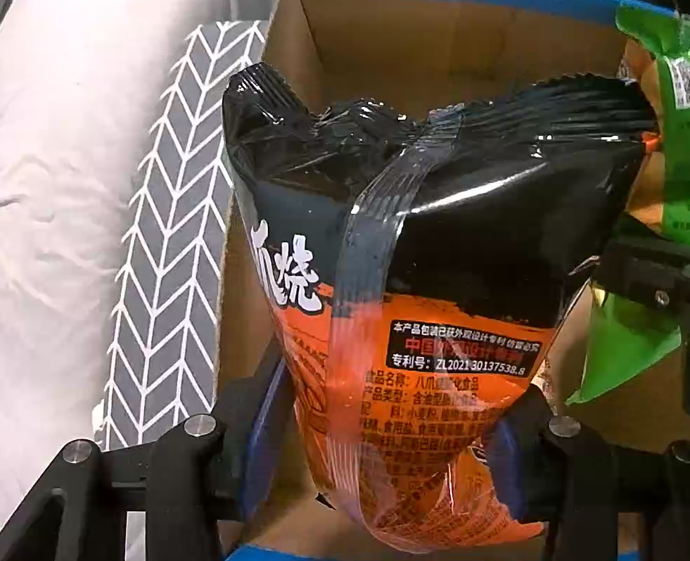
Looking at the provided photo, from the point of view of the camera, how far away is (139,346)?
28.9 centimetres

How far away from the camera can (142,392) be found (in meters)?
0.285

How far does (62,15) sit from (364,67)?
838mm

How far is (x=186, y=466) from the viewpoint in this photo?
2.82 inches

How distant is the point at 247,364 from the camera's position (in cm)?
19.8

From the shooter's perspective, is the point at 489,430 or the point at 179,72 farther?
the point at 179,72

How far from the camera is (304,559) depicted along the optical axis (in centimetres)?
17.8

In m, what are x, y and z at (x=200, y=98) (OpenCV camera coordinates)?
(-0.116, -0.139, 0.303)

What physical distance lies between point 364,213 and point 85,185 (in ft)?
2.260

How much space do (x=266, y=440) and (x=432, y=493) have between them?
0.044 metres

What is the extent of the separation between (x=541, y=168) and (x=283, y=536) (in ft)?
0.719

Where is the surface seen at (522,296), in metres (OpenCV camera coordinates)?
(0.030, 0.003, 0.069)

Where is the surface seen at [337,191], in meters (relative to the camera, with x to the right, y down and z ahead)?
(-0.001, -0.015, 0.072)

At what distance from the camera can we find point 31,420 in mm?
575

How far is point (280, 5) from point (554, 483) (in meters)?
0.222

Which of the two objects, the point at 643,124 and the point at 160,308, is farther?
the point at 160,308

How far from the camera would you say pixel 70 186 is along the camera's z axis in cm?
59.8

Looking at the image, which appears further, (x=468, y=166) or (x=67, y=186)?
(x=67, y=186)

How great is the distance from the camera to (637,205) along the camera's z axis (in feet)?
0.433

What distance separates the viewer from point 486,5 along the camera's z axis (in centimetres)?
19.2

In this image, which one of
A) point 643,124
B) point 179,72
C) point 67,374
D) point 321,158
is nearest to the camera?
point 643,124

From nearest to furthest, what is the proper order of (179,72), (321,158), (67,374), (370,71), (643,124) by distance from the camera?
(643,124) < (321,158) < (370,71) < (179,72) < (67,374)

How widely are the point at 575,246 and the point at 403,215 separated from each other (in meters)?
0.029
